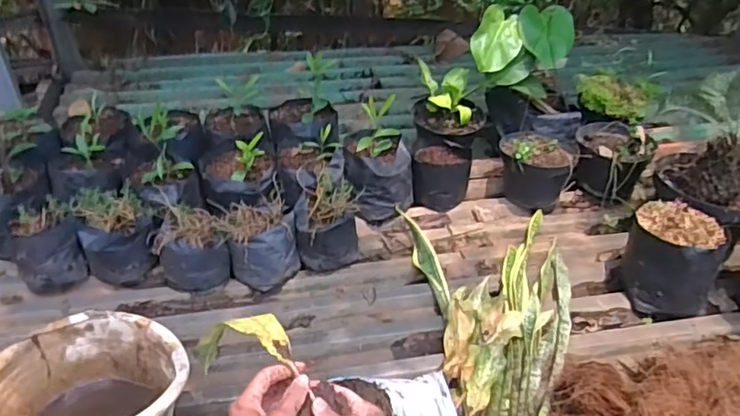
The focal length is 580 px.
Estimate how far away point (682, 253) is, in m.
0.993
